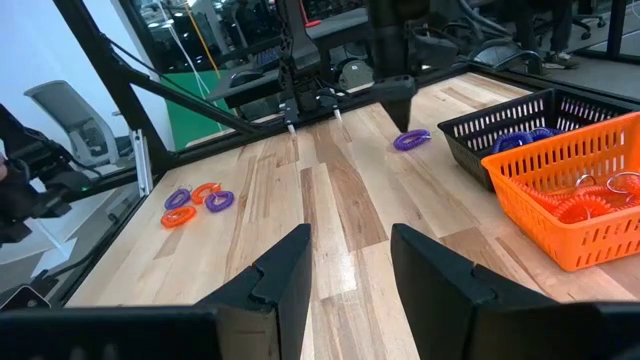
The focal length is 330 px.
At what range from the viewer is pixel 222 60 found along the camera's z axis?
3548mm

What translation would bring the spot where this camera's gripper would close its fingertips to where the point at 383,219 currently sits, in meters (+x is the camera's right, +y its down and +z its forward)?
(0.054, 0.024, 0.254)

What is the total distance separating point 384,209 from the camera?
38.0cm

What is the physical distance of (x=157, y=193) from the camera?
2.098 ft

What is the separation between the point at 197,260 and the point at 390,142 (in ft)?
1.09

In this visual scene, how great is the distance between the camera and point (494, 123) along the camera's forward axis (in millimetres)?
403

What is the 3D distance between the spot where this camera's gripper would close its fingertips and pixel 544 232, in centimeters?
20.4

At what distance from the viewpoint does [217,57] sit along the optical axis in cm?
353.8

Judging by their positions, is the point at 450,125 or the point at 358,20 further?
the point at 358,20

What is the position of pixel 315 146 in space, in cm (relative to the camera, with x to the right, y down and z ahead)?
(-1.9, -6.5, 60.6)

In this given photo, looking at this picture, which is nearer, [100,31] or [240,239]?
[240,239]

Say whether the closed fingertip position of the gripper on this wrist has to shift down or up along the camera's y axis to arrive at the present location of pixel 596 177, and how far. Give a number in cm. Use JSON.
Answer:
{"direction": "up", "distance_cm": 2.3}

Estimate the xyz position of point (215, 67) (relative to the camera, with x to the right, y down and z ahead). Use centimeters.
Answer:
(-121.0, -125.5, 355.8)

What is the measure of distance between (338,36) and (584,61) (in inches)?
113.81

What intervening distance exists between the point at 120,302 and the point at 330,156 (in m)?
0.35

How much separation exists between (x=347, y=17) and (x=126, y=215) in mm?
1040

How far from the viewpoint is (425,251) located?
82 mm

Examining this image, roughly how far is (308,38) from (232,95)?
1.723 feet

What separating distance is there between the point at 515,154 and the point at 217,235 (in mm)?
365

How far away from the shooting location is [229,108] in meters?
1.11

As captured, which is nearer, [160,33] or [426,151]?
[426,151]

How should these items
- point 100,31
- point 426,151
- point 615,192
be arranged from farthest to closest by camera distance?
point 100,31 > point 426,151 > point 615,192

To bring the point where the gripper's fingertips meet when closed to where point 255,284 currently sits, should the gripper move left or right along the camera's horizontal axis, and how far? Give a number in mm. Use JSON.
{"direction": "left", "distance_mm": 25}

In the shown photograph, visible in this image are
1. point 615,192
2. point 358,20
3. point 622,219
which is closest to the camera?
point 622,219

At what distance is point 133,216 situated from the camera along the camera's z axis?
578 millimetres

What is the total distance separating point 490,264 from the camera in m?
0.27

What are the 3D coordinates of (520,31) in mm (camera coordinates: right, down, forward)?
(1582, -1221, 2616)
